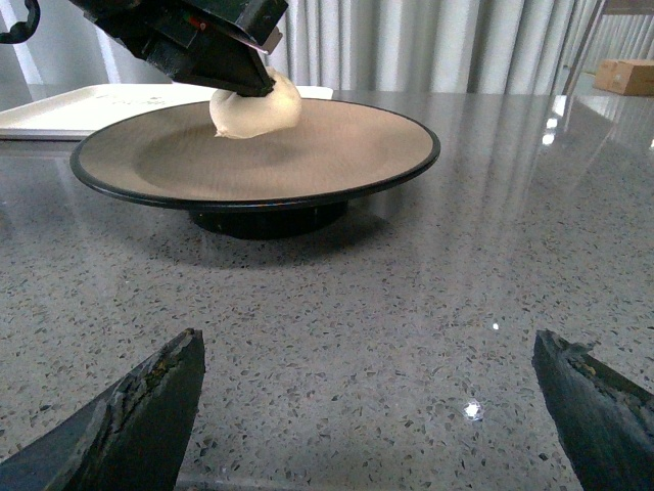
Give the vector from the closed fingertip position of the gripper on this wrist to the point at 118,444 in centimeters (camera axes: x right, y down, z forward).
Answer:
(-4.2, 0.9, -3.4)

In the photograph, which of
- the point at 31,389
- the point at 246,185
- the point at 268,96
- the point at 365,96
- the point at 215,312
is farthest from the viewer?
the point at 365,96

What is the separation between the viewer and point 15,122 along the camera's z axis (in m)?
0.472

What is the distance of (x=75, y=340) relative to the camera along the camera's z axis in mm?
172

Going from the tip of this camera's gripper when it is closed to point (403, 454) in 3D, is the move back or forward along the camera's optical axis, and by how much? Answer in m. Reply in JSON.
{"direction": "forward", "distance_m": 0.027}

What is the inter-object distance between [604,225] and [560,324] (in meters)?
0.123

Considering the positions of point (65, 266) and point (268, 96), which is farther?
point (268, 96)

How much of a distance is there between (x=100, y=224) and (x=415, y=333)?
214mm

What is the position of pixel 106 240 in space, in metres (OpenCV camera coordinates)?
(-0.134, -0.006, 0.247)

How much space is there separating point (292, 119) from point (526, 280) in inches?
8.13

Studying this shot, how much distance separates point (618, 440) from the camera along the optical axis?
74 millimetres

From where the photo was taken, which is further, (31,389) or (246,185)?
(246,185)

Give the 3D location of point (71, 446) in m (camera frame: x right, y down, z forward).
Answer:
(-0.040, 0.030, 0.063)

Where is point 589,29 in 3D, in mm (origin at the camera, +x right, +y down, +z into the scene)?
(415, -351, 639)

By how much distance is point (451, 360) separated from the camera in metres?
0.161

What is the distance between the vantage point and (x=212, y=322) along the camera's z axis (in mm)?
181

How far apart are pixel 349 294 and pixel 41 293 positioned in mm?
153

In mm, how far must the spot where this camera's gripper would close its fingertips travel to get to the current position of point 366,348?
70

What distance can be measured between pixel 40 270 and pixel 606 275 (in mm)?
302

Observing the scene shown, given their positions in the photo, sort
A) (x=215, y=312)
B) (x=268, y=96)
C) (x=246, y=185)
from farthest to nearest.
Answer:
(x=268, y=96) → (x=246, y=185) → (x=215, y=312)

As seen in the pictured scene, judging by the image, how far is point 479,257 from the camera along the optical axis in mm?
229

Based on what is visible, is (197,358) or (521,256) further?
(521,256)

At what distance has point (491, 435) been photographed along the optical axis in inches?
5.24

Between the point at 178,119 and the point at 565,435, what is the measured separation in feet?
1.015

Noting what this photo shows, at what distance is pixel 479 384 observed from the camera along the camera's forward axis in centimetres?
15.1

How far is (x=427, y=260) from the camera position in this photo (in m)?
0.226

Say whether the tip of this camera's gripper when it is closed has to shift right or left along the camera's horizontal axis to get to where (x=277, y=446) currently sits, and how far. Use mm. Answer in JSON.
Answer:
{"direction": "left", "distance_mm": 24}
